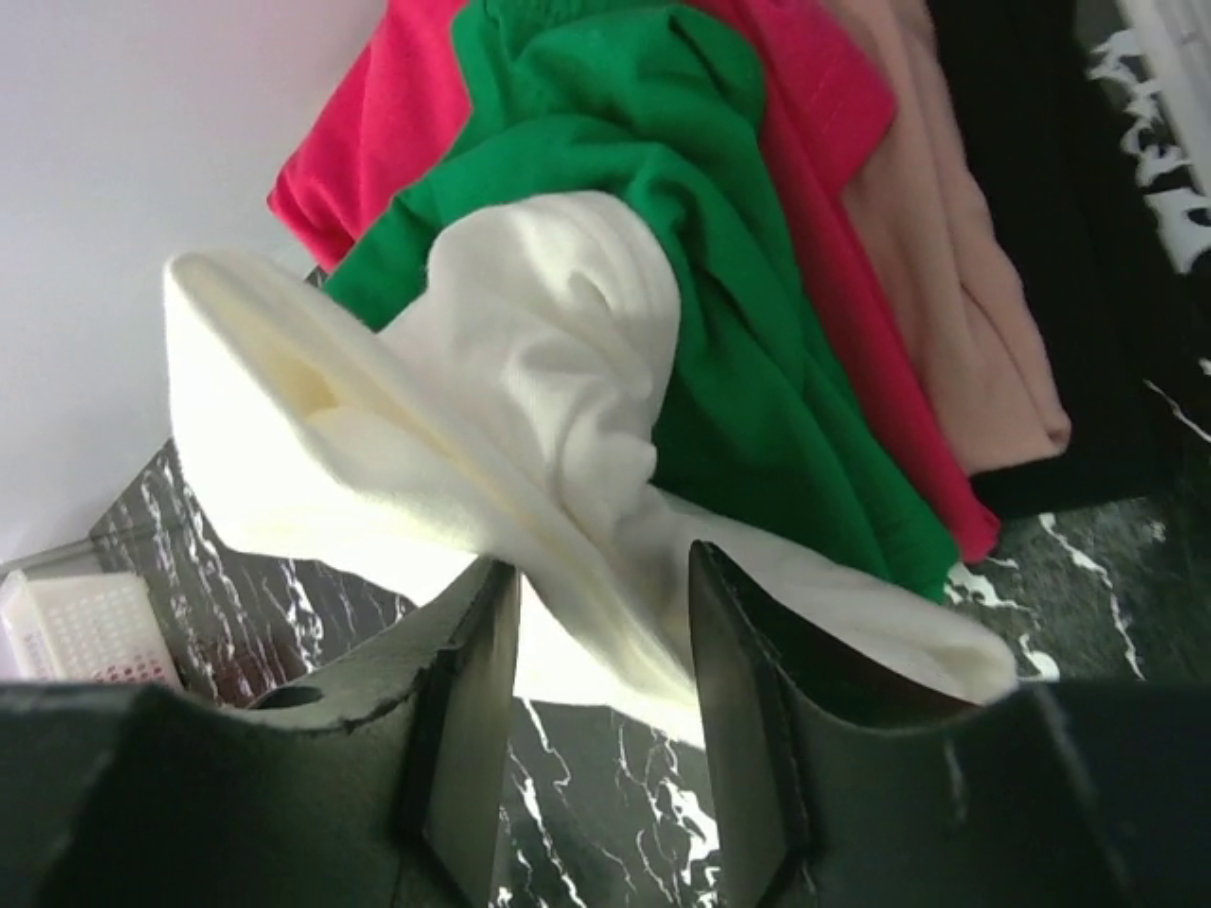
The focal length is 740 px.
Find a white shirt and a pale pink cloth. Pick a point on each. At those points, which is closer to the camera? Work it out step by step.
White shirt: at (549, 398), depth ≈ 13.7 cm
Pale pink cloth: at (965, 284), depth ≈ 18.7 cm
Compare the depths: 13.7 < 18.7
Answer: white shirt
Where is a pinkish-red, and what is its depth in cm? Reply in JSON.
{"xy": [407, 114], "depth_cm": 23.5}
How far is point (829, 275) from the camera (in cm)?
18.6
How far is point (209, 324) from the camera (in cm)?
11.9
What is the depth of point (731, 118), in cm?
16.3
